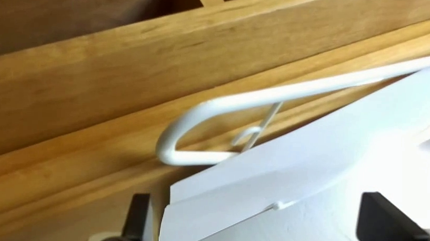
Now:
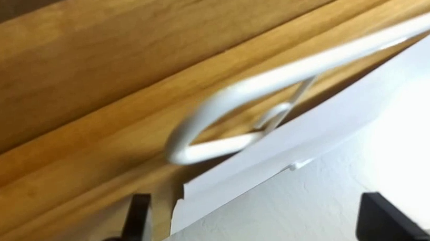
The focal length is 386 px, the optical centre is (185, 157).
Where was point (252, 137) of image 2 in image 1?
[231, 154]
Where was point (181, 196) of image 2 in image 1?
[168, 202]
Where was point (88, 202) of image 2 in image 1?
[90, 191]
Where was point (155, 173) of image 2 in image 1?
[147, 174]
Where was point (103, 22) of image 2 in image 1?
[120, 52]
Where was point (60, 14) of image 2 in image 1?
[87, 43]
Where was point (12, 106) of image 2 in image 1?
[40, 109]
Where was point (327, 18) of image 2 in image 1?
[300, 69]
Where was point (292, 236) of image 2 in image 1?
out of view
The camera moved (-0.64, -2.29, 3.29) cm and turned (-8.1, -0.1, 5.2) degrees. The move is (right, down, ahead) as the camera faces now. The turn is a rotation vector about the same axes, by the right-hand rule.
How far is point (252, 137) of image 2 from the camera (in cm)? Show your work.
Same point in image 1: (231, 154)
Lens distortion: small
With the camera's turn undone = (231, 154) rotated by (8.1, 0.1, -5.2) degrees = (229, 95)
Shift in y = 95 - 137 = -42 px
Pixels from centre = 95 - 157 = -62 px
Depth = (focal length * move down - pixels from centre * move ahead) / shift = (386 * (-2.29) - (-62) * 3.29) / (-42) = (-883.94 - (-203.98)) / (-42) = -679.96 / (-42) = 16.2 cm
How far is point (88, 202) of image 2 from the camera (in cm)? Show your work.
Same point in image 1: (90, 191)
Lens distortion: small
With the camera's turn undone = (90, 191) rotated by (8.1, 0.1, -5.2) degrees = (92, 145)
Shift in y = 145 - 202 = -57 px
Pixels from centre = 145 - 157 = -12 px
Depth = (focal length * move down - pixels from centre * move ahead) / shift = (386 * (-2.29) - (-12) * 3.29) / (-57) = (-883.94 - (-39.48)) / (-57) = -844.46 / (-57) = 14.8 cm
